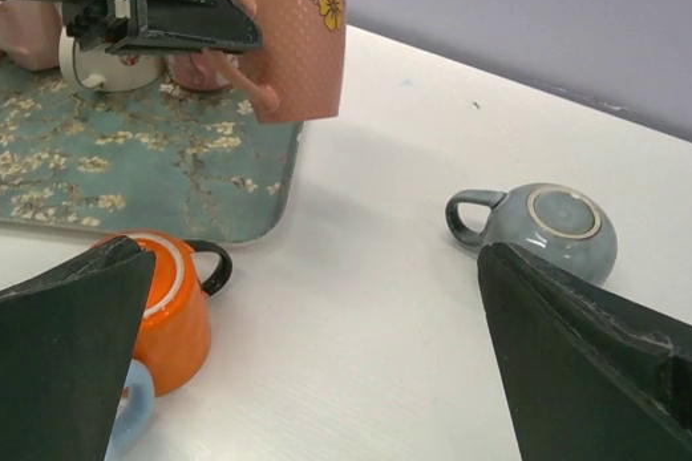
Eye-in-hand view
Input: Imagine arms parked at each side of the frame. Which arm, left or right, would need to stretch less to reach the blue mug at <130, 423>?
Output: left
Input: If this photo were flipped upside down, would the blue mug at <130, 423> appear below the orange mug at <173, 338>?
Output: no
